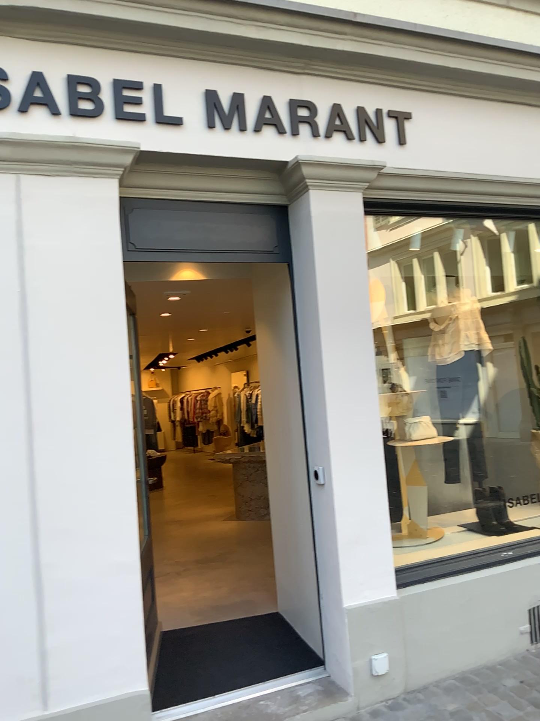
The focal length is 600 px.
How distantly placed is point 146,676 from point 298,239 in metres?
2.17

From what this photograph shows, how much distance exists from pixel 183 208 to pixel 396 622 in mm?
2315

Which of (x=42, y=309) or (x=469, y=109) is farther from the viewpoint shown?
(x=469, y=109)

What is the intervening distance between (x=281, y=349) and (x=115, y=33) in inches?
70.3

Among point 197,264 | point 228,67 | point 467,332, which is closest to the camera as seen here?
point 228,67

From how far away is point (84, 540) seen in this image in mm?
2480

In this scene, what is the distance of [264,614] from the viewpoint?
12.8ft

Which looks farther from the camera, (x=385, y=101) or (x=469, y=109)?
(x=469, y=109)

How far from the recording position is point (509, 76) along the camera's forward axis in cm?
335

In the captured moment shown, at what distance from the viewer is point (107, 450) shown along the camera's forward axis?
2.54 metres

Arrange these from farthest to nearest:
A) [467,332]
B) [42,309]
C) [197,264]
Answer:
[467,332]
[197,264]
[42,309]

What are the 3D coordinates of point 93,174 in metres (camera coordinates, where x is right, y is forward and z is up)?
(-0.77, 2.59, 0.79)

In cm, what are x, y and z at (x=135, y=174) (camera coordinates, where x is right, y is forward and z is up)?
(-65, 285, 87)

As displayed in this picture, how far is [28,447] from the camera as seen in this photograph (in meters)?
2.43

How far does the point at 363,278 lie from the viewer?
123 inches

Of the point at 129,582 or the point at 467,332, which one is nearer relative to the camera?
the point at 129,582

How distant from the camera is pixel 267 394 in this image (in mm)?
3607

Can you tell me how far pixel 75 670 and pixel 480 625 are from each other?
2057 millimetres

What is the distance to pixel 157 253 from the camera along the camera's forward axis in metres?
2.97

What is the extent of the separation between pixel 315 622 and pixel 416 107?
283 cm

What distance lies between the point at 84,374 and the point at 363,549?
1580 millimetres

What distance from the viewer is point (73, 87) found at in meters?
2.61

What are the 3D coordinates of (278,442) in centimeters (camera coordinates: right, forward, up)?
(4, 356, -50)
